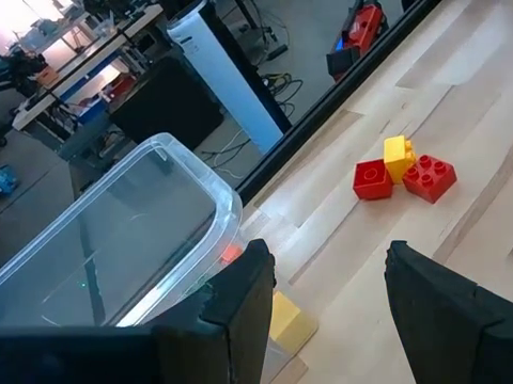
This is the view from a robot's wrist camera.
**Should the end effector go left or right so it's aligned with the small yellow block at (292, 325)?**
left

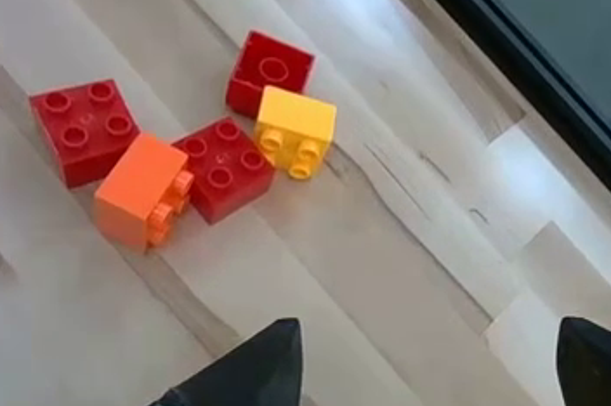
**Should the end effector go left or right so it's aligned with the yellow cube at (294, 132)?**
left

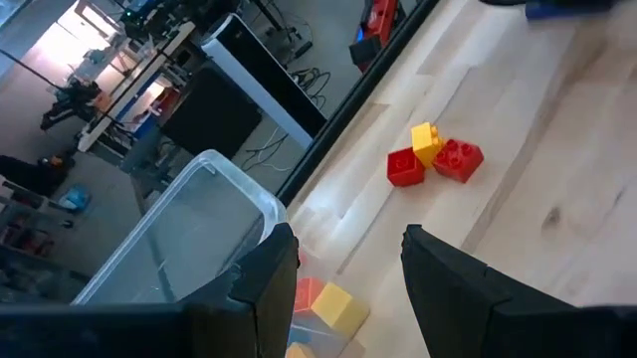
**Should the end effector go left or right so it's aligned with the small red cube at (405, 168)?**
right

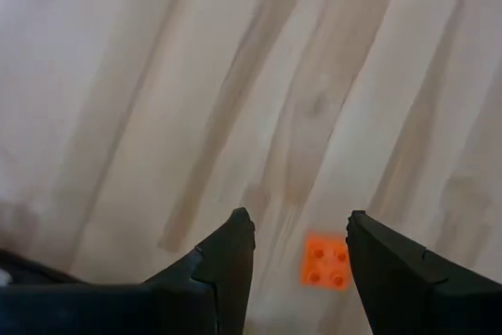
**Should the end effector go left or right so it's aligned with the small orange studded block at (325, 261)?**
right

